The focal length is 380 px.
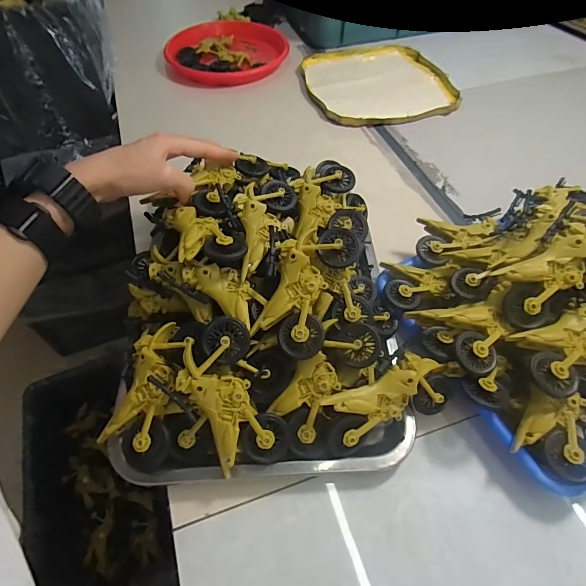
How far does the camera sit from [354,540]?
0.966ft

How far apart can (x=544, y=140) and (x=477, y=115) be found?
11.0 centimetres

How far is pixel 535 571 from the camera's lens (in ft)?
0.93

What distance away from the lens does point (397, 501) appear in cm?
31.1

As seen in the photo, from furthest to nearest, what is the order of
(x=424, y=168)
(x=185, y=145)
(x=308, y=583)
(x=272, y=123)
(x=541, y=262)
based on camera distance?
(x=272, y=123), (x=424, y=168), (x=185, y=145), (x=541, y=262), (x=308, y=583)

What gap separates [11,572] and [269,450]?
169 millimetres

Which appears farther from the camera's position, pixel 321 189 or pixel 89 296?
pixel 89 296

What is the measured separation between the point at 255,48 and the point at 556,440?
2.774 feet

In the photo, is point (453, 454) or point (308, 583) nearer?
point (308, 583)

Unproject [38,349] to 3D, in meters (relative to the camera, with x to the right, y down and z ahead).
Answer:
(-0.706, 0.158, 1.051)

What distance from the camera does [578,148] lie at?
583mm

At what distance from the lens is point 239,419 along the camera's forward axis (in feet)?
0.98

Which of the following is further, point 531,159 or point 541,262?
point 531,159

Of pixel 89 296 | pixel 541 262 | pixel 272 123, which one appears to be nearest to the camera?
pixel 541 262

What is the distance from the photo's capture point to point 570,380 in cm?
30.3

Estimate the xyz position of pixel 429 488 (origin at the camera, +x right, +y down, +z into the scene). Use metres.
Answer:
(0.114, 0.164, 0.317)

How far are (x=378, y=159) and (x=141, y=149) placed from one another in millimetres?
365

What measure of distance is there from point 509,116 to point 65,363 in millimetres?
1268

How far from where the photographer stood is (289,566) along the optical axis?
28.5 centimetres

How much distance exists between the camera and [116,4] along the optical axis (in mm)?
1108

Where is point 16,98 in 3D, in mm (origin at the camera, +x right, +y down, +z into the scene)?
(-498, -350, 682)

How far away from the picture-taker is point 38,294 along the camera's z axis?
0.91 meters

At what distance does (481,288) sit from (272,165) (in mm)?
279
